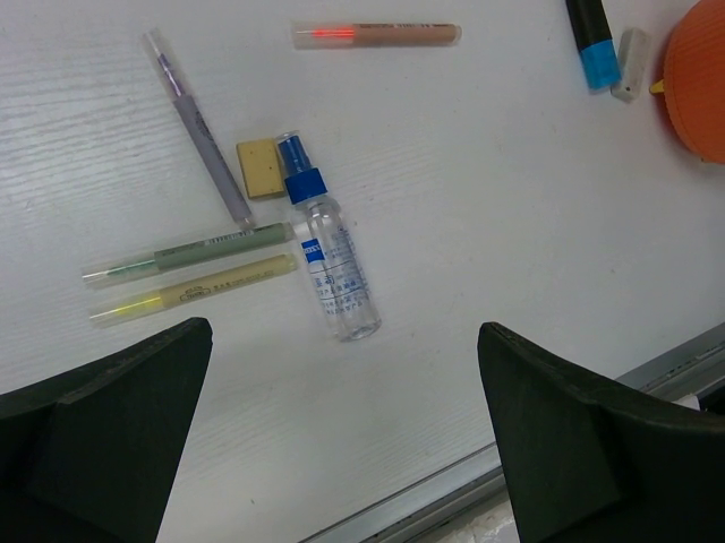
Is the grey pen at pixel (185,104) on the left or right of the gripper as seen in the photo?
Answer:
left
What's the approach-axis offset to the yellow highlighter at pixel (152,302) from the fingertips, in centimetres?
Answer:
6.8 cm
Measure the sideways offset of the yellow highlighter from the jaws. Answer in centimetres.
Answer:
left: 11.3 cm
Sideways move to line up with the blue cap at pixel (600,62), please. Answer in centimetres.
Answer:
right: 19.3 cm
Which way, and how far, should the hand shift sideways to be centered on the pale eraser at pixel (257,155), in centimetres?
Answer:
left: 5.4 cm
What's the depth to the grey pen at pixel (185,104), in centimetres?
Answer:
25.1 cm
